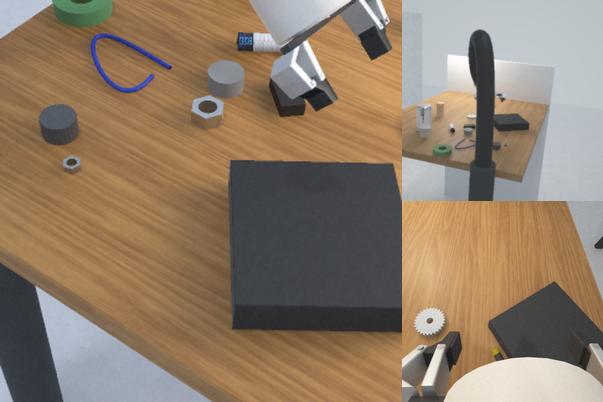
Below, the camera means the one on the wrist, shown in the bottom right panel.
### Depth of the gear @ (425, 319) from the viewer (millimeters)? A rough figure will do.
242 millimetres

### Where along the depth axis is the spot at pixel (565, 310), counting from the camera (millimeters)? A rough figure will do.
256 millimetres

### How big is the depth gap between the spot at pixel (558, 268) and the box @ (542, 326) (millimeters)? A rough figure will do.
117 millimetres

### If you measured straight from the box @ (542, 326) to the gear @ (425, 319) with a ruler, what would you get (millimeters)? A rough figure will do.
207 millimetres

